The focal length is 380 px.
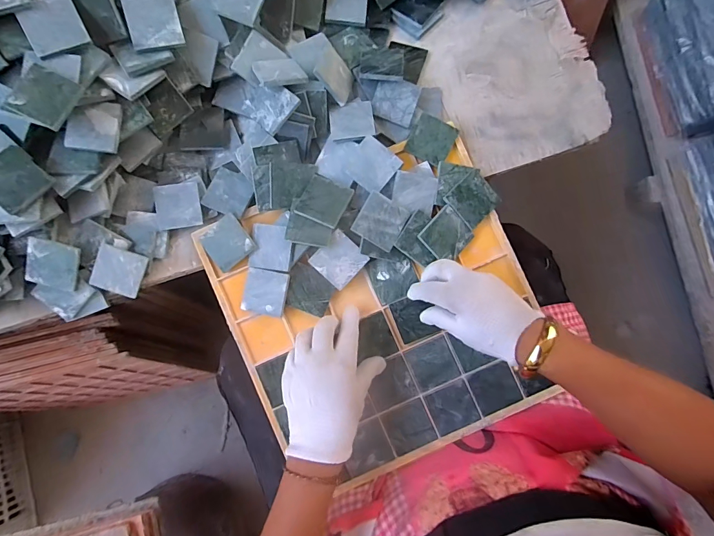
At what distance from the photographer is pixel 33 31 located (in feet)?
1.164

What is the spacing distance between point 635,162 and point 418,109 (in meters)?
0.837

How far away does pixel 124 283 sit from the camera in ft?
1.425

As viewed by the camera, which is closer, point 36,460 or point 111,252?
point 111,252

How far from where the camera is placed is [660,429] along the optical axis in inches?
12.74

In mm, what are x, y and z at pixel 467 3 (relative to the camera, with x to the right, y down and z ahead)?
(140, -336, 479)

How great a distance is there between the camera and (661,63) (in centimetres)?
88.4

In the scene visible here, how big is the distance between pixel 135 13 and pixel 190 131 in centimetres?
11.8

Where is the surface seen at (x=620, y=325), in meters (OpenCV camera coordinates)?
(0.620, 0.136, 0.888)

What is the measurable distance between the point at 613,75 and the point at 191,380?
1.314 meters

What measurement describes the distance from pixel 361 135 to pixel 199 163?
0.639ft

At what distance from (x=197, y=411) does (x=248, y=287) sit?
1.983 ft

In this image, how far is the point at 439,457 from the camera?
15.60 inches

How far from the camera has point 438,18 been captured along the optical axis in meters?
0.474

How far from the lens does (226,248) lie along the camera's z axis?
0.430 metres

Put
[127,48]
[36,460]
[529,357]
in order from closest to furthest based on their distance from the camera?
[529,357] → [127,48] → [36,460]

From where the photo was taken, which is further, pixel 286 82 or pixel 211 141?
pixel 211 141

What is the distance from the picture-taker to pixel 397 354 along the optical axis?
42.2 cm

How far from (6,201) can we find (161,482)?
0.764 metres

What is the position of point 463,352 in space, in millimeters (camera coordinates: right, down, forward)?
(119, 95, 420)

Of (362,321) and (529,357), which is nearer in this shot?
(529,357)

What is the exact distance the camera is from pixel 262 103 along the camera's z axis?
411mm

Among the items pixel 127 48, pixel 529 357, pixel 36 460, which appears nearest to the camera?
pixel 529 357
